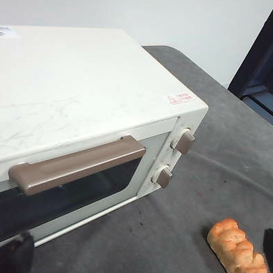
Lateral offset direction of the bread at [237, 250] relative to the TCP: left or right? right
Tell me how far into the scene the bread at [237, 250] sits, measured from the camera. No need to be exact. approximately 0.49 meters
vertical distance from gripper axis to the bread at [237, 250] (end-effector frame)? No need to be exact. down: 0.23 meters
